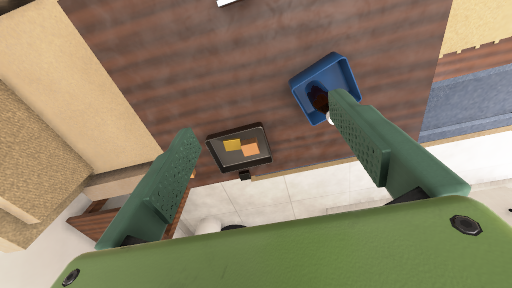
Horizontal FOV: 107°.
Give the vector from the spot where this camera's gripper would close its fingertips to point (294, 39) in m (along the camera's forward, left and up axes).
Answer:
(0.290, -0.087, 0.225)

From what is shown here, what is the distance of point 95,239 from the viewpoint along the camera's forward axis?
4.089 ft

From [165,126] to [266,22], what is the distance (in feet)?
1.30

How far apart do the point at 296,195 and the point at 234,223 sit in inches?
32.64

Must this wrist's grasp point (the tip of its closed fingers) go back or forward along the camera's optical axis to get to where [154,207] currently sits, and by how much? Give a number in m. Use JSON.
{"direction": "back", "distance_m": 0.051}

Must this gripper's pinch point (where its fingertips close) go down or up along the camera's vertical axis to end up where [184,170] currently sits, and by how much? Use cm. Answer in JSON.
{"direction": "down", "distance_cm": 3.4}

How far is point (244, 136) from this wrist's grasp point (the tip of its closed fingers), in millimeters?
442

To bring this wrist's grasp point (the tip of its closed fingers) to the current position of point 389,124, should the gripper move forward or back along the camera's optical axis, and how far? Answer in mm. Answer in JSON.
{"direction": "back", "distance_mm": 61}

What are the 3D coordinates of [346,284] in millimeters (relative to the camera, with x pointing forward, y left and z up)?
(34, -16, -25)

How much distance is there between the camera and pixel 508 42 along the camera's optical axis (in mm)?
756

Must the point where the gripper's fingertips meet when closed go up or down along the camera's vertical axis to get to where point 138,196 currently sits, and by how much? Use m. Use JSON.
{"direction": "down", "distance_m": 0.042}

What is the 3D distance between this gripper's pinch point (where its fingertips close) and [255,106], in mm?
396

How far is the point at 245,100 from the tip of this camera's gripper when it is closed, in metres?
0.39

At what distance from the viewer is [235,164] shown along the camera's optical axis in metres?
0.65

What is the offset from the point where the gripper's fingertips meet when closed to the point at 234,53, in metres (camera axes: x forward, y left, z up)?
(0.308, 0.054, 0.201)

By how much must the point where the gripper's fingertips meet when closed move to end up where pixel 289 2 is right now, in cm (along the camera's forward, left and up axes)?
(25.1, -6.8, 28.1)

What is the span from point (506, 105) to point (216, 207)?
249.5 cm

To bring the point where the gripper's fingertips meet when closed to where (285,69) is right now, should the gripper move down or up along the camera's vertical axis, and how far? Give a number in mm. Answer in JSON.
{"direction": "up", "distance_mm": 170}

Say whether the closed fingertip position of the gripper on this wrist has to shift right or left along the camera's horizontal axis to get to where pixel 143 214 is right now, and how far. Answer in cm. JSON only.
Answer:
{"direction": "left", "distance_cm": 5.6}

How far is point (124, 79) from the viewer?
489 millimetres
